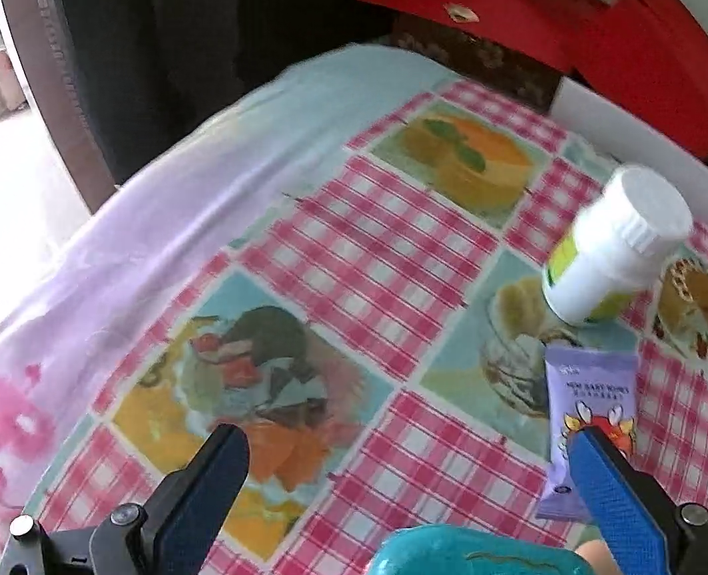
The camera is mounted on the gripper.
1. Need depth of the point at (329,2) from the camera. Reply in plain English.
The range from the camera to the point at (329,2) is 48.5 centimetres.
2. Need depth of the point at (694,90) from the camera. Reply in plain English.
The range from the camera to the point at (694,90) is 26.3 centimetres.
3. Need depth of the point at (591,464) from the camera. Reply in plain English.
The range from the camera to the point at (591,464) is 8.6 centimetres.
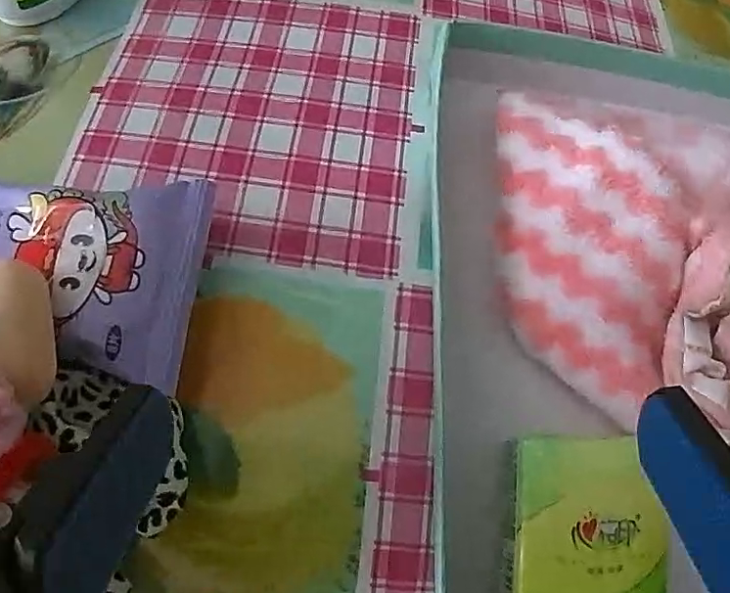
4. Need depth of the point at (77,550) from the camera. Reply in plain English.
The range from the camera to the point at (77,550) is 7.4 centimetres.
5. Need depth of the point at (94,323) from the camera. Reply in plain English.
The range from the camera to the point at (94,323) is 14.7 centimetres.
6. Need depth of the point at (351,335) from the camera. Reply in plain English.
The range from the camera to the point at (351,335) is 18.3 centimetres.
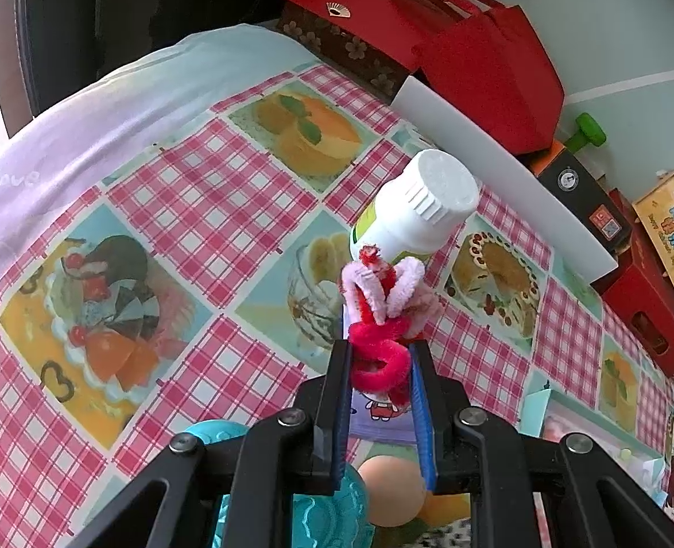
7. Need depth of the point at (158,132) from the camera. Reply in plain English.
The range from the camera to the point at (158,132) is 24.6 centimetres.
8. Need depth of the point at (557,115) from the camera. Reply in plain English.
The range from the camera to the point at (557,115) is 42.1 centimetres.
9. Need depth of the point at (224,120) from the camera. Reply in plain English.
The range from the camera to the point at (224,120) is 27.8 centimetres.
